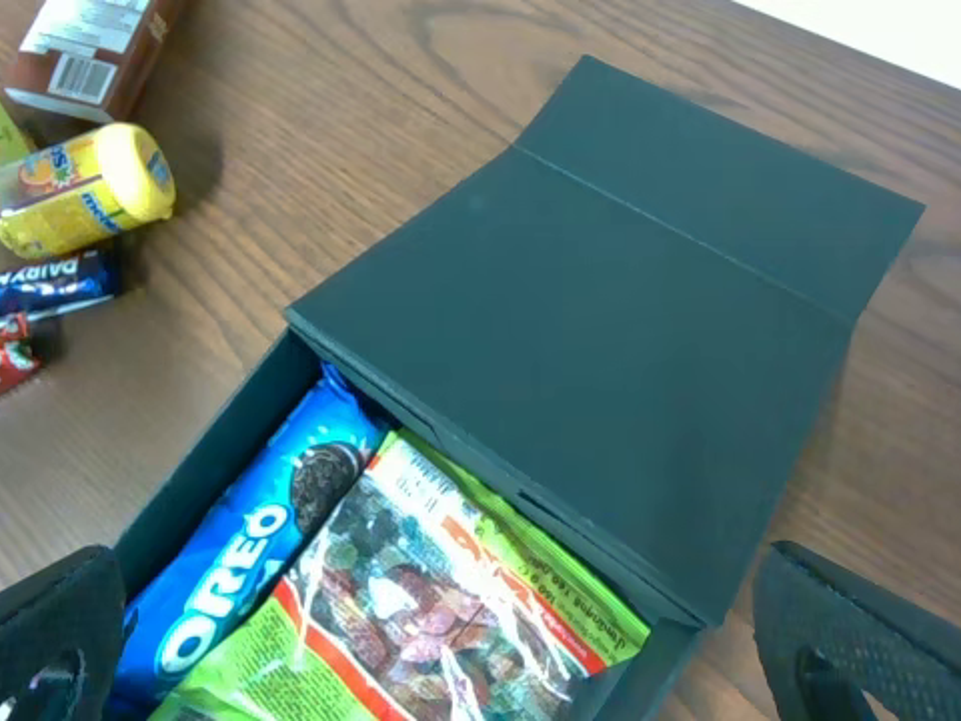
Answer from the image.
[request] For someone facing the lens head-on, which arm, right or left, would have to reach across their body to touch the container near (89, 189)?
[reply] Left.
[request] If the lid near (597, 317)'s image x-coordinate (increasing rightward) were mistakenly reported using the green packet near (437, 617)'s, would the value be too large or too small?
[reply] Too small.
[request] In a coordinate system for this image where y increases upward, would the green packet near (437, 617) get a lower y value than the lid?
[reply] Yes.
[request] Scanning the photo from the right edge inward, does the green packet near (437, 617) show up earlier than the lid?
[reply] No.
